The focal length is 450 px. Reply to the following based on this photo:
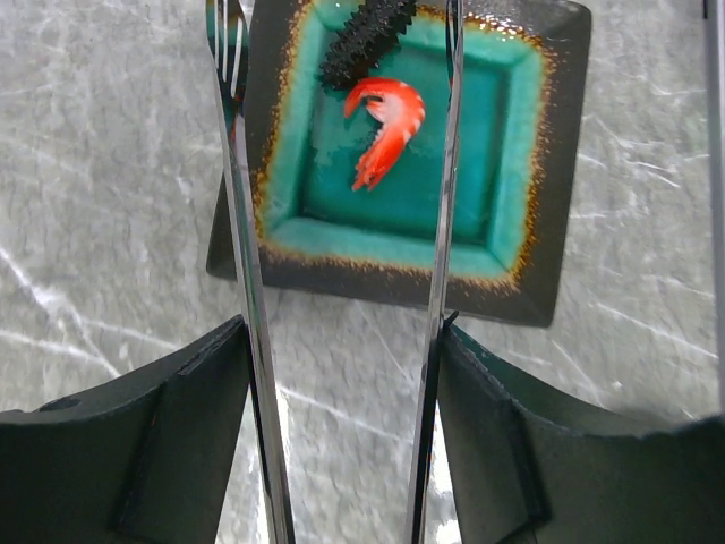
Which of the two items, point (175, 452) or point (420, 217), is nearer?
point (175, 452)

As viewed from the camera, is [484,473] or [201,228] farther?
[201,228]

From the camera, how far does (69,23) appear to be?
10.76 inches

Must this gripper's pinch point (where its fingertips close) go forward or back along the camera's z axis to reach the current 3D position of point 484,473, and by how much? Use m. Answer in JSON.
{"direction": "back", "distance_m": 0.062}

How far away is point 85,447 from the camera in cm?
6.0

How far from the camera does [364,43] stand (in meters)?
0.259

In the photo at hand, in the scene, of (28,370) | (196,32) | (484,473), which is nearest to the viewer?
(484,473)

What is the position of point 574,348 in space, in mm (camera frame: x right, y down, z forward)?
(140, 48, 289)

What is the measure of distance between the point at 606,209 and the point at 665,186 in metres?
0.047

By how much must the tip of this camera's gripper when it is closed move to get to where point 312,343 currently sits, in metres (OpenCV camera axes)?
(-0.024, 0.025, 0.125)

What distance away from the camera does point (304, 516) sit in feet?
0.877

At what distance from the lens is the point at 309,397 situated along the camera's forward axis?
272 millimetres

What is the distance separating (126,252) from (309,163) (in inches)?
4.87

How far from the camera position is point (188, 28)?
0.280 meters

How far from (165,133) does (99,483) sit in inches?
10.08

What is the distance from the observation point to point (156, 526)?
3.23 inches

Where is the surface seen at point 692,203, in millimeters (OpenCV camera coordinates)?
(230, -49, 303)

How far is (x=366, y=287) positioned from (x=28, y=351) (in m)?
0.203

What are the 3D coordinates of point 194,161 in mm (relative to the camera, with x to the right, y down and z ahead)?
(-104, -71, 275)

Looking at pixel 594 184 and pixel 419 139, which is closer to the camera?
pixel 419 139

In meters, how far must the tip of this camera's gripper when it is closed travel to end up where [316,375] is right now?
0.134

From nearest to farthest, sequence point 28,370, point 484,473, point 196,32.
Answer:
point 484,473 < point 28,370 < point 196,32

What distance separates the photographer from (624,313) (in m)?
0.294

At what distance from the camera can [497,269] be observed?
272 mm

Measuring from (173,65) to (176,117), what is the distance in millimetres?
34

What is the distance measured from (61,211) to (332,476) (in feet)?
0.756

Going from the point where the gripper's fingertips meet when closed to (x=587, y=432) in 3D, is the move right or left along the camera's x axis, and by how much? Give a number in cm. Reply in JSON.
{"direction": "right", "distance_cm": 3.7}
